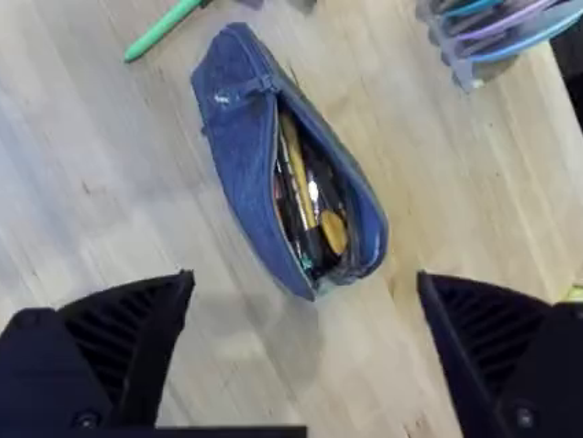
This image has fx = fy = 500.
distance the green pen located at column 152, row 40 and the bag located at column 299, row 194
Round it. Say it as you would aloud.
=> Eighteen centimetres.
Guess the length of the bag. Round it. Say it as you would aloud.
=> Twenty-three centimetres.
